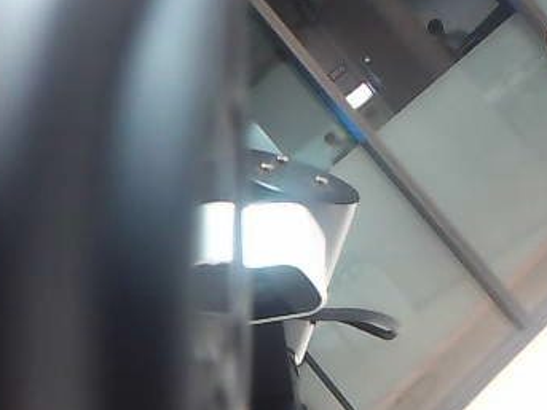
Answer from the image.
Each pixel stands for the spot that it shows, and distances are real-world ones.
the spot at pixel (452,123) distance from the spot at pixel (490,224): 0.50m
the spot at pixel (378,374) depth estimate: 3.20m
the spot at pixel (485,205) z distance from camera: 3.42m
depth to the spot at pixel (431,126): 3.42m
straight-line distance the spot at pixel (399,246) to the spot at pixel (378,374): 0.59m
straight-line distance the spot at pixel (539,264) to the spot at pixel (431,126): 0.82m
